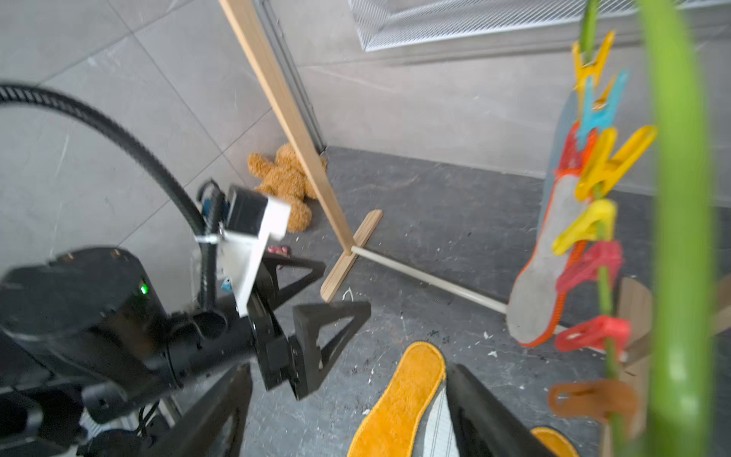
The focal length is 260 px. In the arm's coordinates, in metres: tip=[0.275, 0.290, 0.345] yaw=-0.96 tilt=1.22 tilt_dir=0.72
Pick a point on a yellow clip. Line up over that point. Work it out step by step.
Yellow clip: pixel (605, 170)
Where the gripper would land: (428, 451)
Offset right in the image ~ 0.168 m
Offset up in the image ~ 0.123 m
Image right, in the arm's axes = (cos(yaw), sin(yaw)) = (cos(-0.96), sin(-0.96)) = (0.574, -0.819)
Image up, in the arm's axes = (-sin(yaw), cos(yaw)) = (0.819, 0.574)
Move = offset right * image right + offset up * image up = 0.168 * (0.574, -0.819) + 0.123 * (0.819, 0.574) = (0.197, -0.067) m
Goal = tip + move = (0.275, 0.290) + (0.197, -0.067) = (0.472, 0.223) m
Distance to move = sqrt(0.197**2 + (-0.067)**2) = 0.208 m
Lined up before the move (within 0.02 m)? 0.208 >= 0.02, so no
